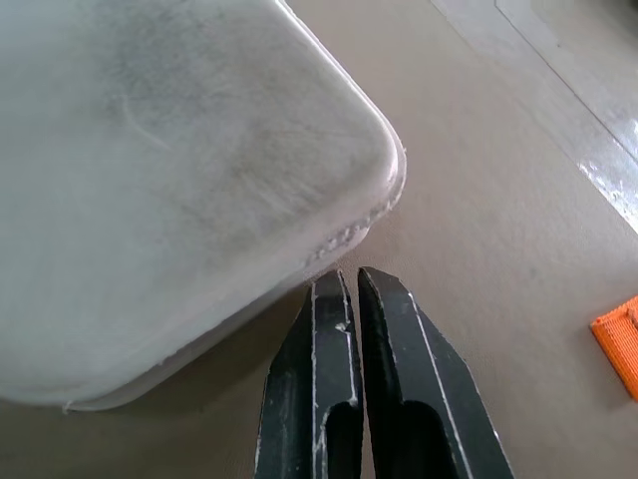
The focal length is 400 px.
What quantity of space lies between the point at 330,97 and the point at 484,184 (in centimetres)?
6.3

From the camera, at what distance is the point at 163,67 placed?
99 millimetres

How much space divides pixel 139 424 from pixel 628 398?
125 millimetres

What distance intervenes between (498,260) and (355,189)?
0.189 feet

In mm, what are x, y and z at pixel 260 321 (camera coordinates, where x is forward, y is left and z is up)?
(83, 11, -17)

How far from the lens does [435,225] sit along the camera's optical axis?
11.5cm

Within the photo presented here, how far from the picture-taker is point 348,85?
97 mm

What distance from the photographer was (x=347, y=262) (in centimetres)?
8.9

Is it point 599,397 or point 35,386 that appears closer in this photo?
point 35,386

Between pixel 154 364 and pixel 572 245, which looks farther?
pixel 572 245

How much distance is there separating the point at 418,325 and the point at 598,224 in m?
0.102

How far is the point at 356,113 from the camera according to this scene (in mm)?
94

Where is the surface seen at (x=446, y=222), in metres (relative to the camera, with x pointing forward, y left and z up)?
(0.117, -0.039, 0.005)

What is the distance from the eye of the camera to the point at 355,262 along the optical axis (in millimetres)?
89

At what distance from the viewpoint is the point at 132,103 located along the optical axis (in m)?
0.096

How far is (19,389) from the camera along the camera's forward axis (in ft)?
0.239

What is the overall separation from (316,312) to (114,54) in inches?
3.35

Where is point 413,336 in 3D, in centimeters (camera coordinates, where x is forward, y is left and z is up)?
(6.8, -1.7, -1.7)

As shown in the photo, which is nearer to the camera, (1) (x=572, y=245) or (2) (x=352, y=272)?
(2) (x=352, y=272)

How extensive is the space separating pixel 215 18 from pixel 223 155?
42mm

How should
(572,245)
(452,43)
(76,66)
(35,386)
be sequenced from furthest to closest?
(452,43) → (572,245) → (76,66) → (35,386)

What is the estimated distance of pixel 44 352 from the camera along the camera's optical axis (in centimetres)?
7.3

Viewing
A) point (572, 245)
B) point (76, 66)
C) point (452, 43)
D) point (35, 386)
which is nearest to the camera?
point (35, 386)
